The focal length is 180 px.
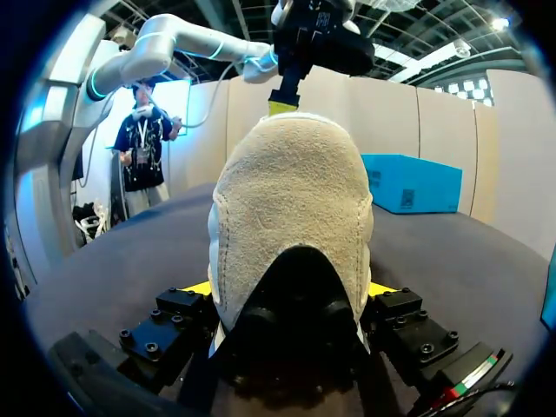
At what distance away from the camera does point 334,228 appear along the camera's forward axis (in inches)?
2.77

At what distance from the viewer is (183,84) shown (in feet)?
4.371

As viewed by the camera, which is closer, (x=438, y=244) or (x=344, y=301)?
(x=344, y=301)

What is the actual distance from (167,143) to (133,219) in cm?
166.2

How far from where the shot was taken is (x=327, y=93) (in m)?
1.502

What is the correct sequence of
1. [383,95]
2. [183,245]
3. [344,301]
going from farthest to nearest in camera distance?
[383,95], [183,245], [344,301]

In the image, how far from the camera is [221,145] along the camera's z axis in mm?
1832

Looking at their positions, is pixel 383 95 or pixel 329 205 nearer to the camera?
pixel 329 205

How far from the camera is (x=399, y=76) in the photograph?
3.402 m

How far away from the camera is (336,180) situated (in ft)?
0.240

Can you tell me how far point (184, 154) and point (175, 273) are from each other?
1955 millimetres

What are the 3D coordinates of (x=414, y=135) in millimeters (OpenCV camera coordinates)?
(1365, -862, 1527)

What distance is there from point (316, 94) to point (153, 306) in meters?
1.879

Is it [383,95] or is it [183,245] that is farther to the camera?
[383,95]

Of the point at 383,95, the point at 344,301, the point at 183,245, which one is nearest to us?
the point at 344,301

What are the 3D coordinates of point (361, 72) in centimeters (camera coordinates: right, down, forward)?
(8.6, -17.0, 15.9)

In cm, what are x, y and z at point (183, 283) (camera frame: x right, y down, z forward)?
(-10.4, 6.8, 14.8)

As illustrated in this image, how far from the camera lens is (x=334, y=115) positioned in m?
1.596

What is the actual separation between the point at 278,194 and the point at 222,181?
2.7 cm

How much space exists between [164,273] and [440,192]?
2.009 ft

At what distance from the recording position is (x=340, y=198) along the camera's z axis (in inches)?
2.87

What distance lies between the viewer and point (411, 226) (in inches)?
12.04

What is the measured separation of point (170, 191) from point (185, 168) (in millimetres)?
299
